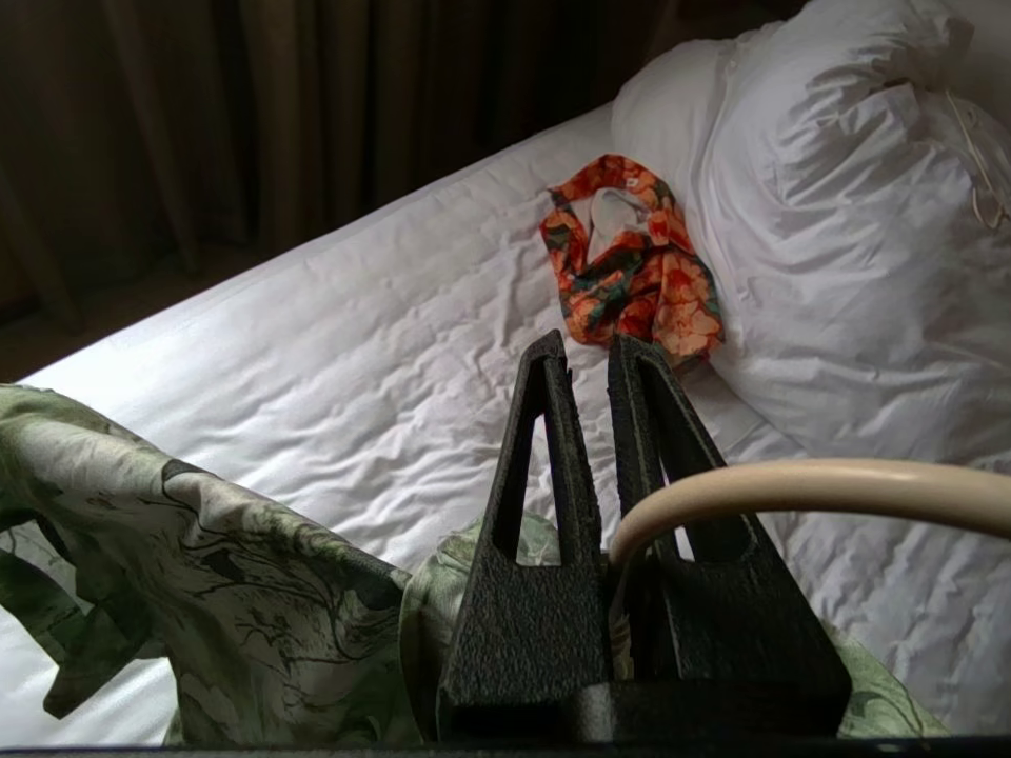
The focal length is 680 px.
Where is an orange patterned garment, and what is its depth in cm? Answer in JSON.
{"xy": [632, 259], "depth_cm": 104.1}
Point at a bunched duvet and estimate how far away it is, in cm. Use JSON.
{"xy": [894, 254], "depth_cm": 90.9}
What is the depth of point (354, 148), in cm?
179.9
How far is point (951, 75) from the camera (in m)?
1.039
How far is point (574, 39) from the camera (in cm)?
207.7
